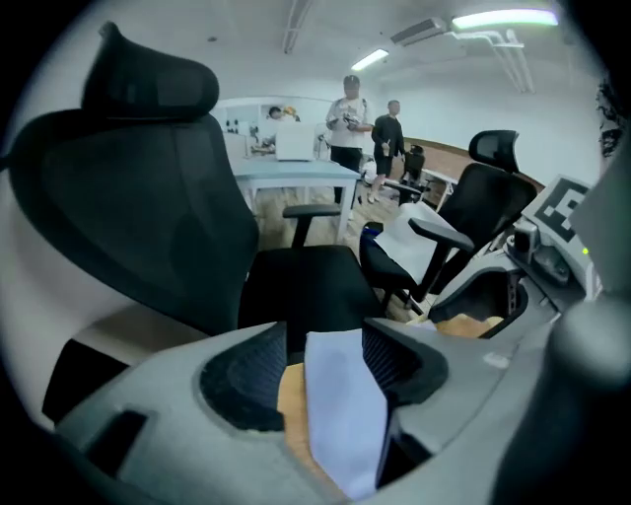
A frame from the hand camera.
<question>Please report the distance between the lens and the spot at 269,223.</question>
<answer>185 centimetres.</answer>
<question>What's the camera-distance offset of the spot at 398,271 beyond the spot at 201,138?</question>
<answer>40 centimetres.</answer>
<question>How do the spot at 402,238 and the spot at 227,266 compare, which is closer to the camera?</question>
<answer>The spot at 227,266.</answer>
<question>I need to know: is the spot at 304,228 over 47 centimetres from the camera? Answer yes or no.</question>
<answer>Yes.</answer>
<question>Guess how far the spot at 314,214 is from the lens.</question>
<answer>63 centimetres.</answer>
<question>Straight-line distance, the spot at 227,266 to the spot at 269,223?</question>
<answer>162 centimetres.</answer>
